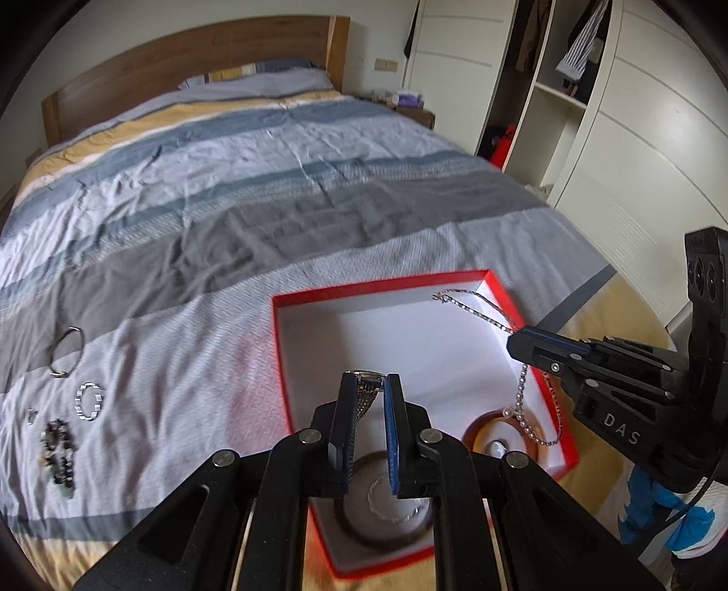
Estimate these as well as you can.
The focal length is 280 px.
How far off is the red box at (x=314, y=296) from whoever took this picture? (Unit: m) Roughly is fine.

Roughly 0.22 meters.

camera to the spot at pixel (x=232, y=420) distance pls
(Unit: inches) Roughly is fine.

Roughly 7 inches.

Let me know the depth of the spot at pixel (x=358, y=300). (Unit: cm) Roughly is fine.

Roughly 24 centimeters.

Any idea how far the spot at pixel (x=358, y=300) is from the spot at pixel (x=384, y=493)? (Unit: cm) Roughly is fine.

Roughly 16 centimeters.

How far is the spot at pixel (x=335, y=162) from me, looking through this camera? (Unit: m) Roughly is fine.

Roughly 0.48 meters.

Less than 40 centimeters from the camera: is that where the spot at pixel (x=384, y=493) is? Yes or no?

Yes.

